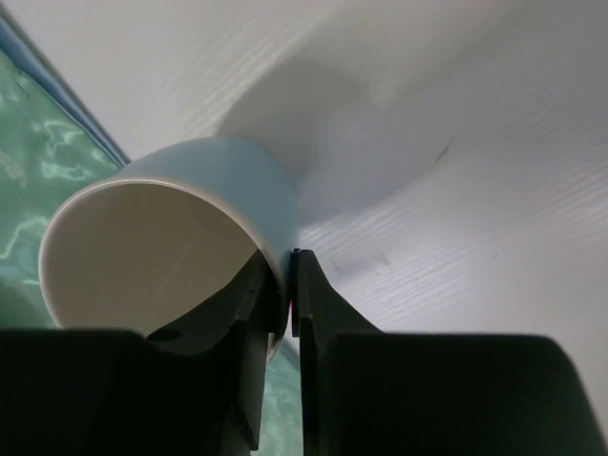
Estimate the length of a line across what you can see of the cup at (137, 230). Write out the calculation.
Real size ≈ 8.1 cm
Opposite edges: (49, 222), (294, 246)
Apparent size = √((294 − 49)² + (246 − 222)²) = 246 px
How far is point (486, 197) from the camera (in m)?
0.192
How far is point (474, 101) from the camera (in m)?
0.178
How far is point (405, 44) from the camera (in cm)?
17.7
